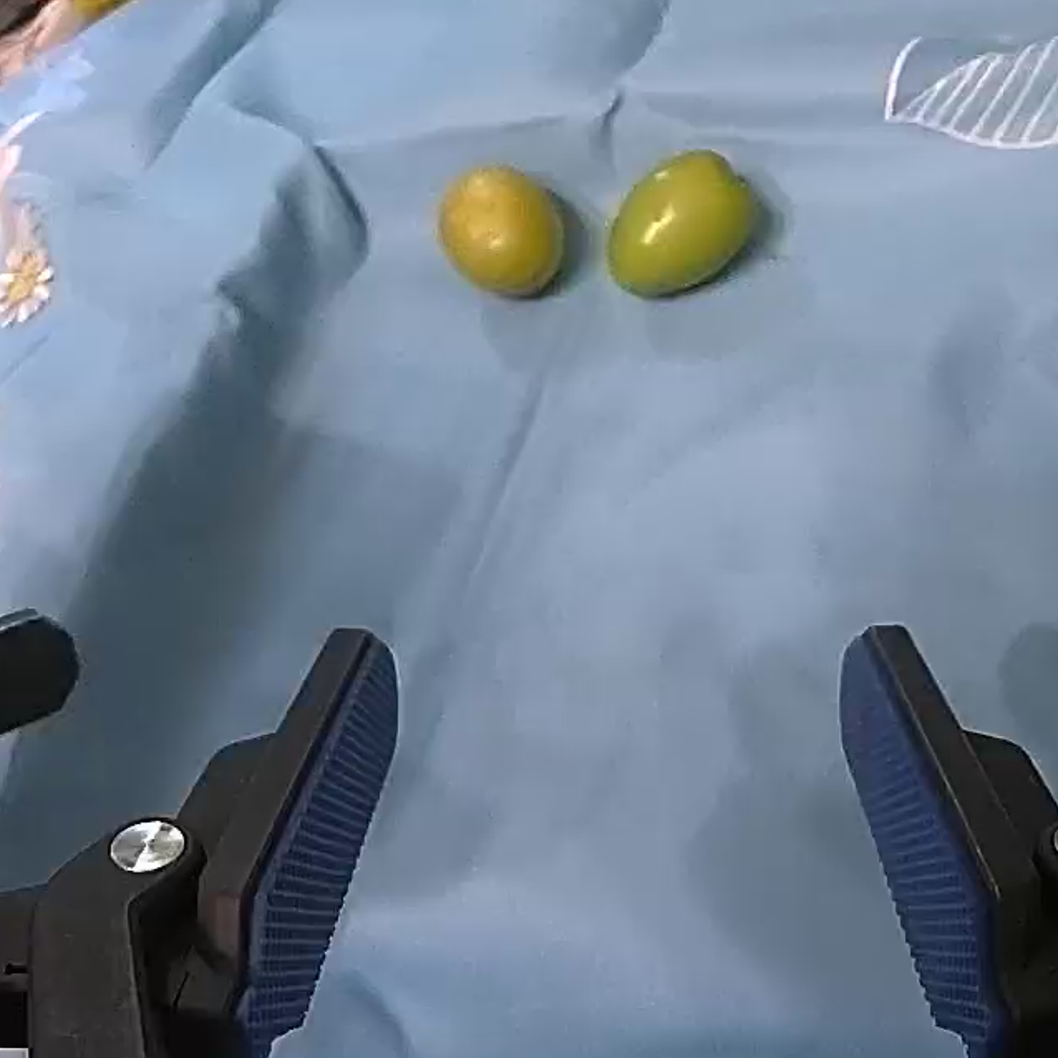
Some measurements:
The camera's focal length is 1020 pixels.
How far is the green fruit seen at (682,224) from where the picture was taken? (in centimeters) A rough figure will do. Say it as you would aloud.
Twenty-seven centimetres.
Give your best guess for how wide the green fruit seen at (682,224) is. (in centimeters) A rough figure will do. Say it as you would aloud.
Four centimetres.
